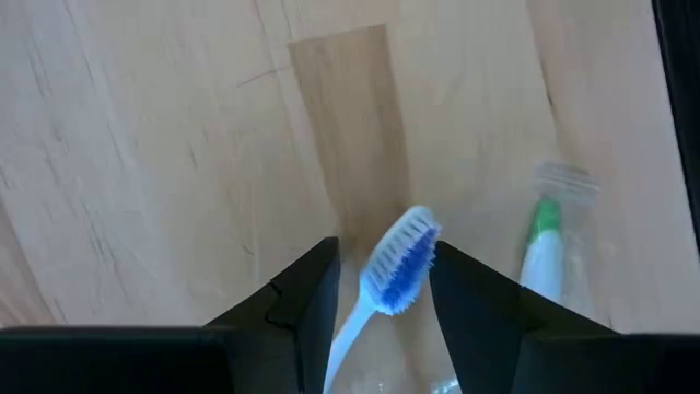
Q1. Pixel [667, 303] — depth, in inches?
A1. About 5.2 in.

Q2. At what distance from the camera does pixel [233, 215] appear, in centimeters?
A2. About 10.2 cm.

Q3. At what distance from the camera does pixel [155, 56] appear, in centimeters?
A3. About 9.7 cm from the camera.

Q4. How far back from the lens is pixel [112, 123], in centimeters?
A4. Close to 9.5 cm.

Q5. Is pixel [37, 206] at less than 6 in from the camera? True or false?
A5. true

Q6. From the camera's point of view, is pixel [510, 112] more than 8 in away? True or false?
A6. false

